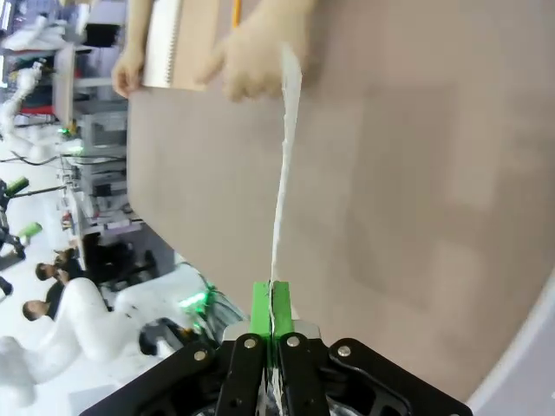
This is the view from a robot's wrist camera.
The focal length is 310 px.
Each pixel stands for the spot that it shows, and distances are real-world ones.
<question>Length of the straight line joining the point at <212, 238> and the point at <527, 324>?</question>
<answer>My estimate is 48.3 cm.</answer>
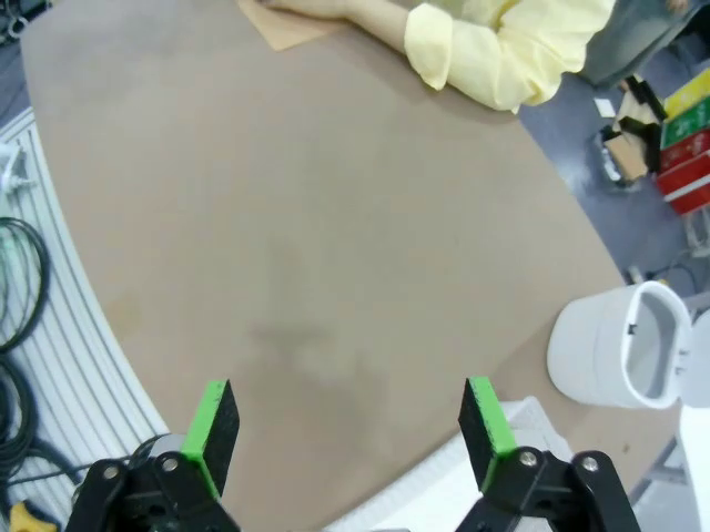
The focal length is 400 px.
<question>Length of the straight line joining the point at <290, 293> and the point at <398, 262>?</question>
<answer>My estimate is 12.5 cm.</answer>
